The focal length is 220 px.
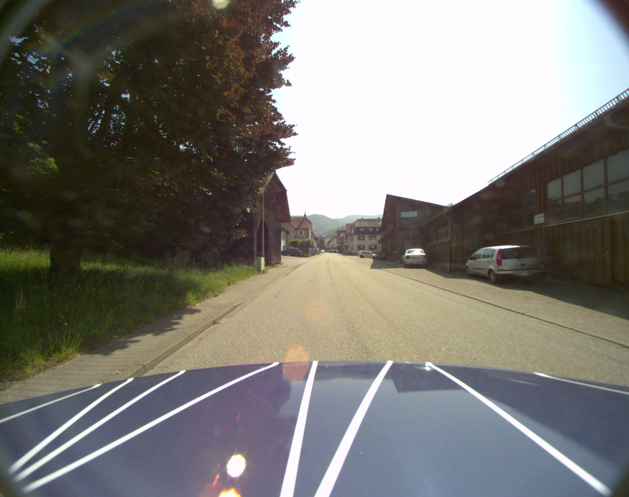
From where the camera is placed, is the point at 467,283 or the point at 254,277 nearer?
the point at 467,283

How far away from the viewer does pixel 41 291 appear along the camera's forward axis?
4694 mm

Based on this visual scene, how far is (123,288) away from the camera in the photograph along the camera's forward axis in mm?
5651

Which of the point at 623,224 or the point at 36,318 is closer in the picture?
the point at 36,318

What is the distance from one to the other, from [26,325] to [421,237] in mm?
23796

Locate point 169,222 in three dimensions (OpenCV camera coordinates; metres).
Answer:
(-3.93, -0.75, 5.93)

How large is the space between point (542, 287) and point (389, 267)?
37.7 ft

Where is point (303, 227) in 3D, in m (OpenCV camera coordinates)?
(-3.34, -6.49, 62.55)

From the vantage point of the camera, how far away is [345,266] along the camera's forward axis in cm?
2068

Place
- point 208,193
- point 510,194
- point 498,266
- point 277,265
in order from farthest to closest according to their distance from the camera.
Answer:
point 277,265, point 510,194, point 498,266, point 208,193

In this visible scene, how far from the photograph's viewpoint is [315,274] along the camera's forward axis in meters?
15.1

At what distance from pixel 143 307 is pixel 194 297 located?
54.0 inches

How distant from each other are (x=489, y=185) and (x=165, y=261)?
20.9 metres

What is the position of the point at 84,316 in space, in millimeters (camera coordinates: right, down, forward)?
(-3896, 1096, 3721)

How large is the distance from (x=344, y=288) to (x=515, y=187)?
10.6 m

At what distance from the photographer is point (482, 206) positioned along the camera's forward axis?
44.6ft

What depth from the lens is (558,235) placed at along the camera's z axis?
878 centimetres

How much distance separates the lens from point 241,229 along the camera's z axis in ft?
48.9

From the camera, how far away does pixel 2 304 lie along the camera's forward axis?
3.82 m

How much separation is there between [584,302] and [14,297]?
1404 cm

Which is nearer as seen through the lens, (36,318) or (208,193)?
(36,318)

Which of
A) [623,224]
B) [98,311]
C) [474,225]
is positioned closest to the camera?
[98,311]

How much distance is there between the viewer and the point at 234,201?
5.68 m
